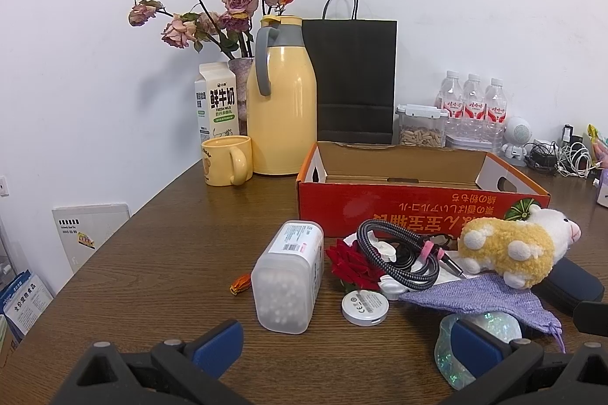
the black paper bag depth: 65 centimetres
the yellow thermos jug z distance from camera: 53 centimetres
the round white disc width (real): 4 centimetres
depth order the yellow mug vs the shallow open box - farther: The yellow mug
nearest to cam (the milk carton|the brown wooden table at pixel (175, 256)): The brown wooden table
